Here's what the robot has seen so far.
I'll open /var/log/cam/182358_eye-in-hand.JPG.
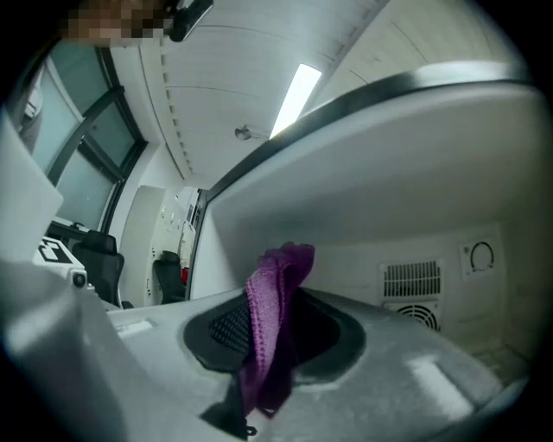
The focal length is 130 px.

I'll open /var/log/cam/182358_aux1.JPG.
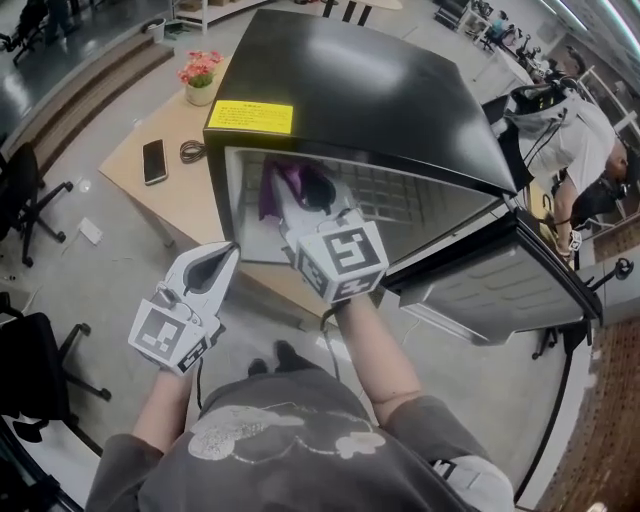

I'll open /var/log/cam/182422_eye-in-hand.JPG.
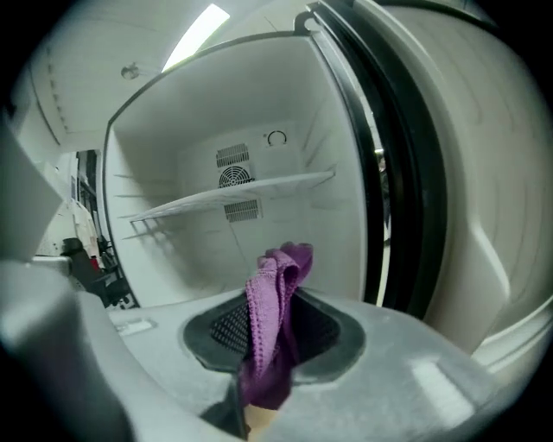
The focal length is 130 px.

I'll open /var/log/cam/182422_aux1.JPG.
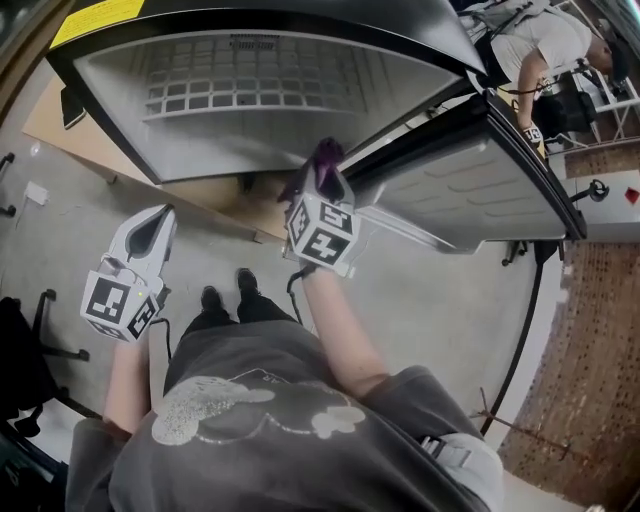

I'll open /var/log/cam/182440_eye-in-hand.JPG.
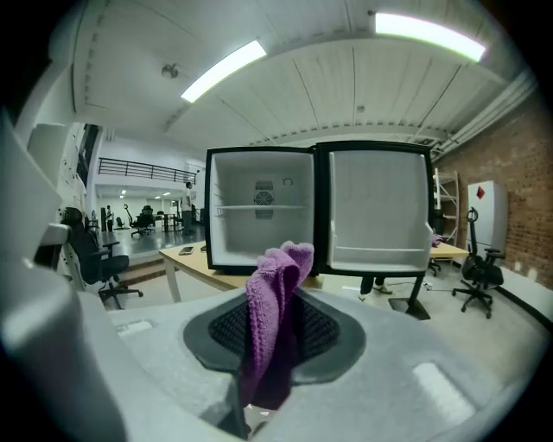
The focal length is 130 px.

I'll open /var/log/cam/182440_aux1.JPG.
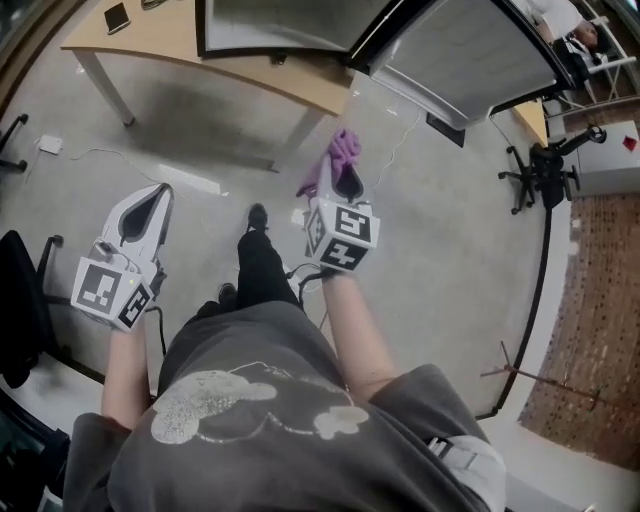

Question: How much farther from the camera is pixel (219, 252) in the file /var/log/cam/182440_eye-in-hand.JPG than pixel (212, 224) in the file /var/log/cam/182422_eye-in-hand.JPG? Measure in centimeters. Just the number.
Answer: 16.5

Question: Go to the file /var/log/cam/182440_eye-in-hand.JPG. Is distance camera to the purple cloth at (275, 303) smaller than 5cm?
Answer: no

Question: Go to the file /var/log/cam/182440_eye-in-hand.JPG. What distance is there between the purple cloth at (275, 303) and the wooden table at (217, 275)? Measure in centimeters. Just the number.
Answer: 47.8

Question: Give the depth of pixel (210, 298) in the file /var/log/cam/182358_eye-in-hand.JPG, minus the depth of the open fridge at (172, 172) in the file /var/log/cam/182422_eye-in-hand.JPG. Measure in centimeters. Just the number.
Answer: -21.6

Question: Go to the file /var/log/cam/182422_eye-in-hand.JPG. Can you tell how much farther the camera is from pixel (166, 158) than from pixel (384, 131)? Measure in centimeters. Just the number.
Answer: 20.3

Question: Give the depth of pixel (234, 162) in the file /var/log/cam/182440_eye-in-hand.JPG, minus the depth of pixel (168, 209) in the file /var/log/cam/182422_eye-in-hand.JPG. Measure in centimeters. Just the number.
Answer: 32.1

